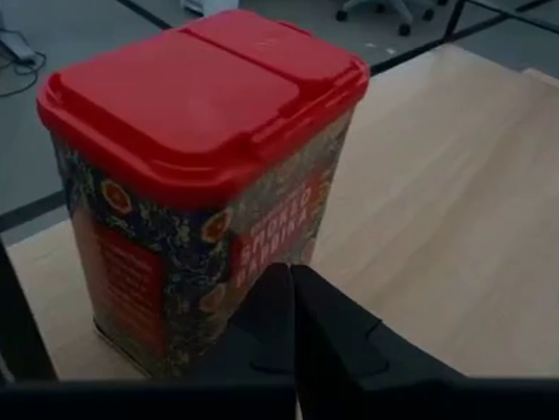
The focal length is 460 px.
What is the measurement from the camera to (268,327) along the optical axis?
0.072m

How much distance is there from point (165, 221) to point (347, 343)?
0.122 ft

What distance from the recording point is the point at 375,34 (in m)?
2.695

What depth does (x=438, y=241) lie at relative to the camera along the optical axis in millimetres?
182

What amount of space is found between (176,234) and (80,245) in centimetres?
3.9

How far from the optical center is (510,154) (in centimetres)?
23.6

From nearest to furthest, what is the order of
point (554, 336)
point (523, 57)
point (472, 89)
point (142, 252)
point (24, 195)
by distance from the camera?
1. point (142, 252)
2. point (554, 336)
3. point (472, 89)
4. point (24, 195)
5. point (523, 57)

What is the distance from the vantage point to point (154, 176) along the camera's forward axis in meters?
0.073

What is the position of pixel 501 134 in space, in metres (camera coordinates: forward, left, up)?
(0.248, -0.118, 0.040)

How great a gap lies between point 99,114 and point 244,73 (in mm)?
30

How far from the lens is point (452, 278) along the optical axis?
17.0 cm

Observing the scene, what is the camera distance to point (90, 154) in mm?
79

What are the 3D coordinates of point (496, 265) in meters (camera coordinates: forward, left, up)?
(0.178, -0.082, -0.021)

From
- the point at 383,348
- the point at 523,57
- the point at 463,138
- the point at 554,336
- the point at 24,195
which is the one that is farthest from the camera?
the point at 523,57

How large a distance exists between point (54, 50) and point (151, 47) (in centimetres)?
239.6

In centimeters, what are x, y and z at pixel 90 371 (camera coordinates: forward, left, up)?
(12.5, 5.3, -4.5)

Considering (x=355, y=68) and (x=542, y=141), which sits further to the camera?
(x=542, y=141)

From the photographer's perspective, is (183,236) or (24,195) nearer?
(183,236)

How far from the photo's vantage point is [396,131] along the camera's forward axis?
23.7 cm

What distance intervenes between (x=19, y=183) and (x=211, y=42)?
1591 mm

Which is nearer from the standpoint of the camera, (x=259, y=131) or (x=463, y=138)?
(x=259, y=131)

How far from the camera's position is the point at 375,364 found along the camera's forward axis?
0.062 m

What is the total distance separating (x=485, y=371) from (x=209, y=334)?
90 mm
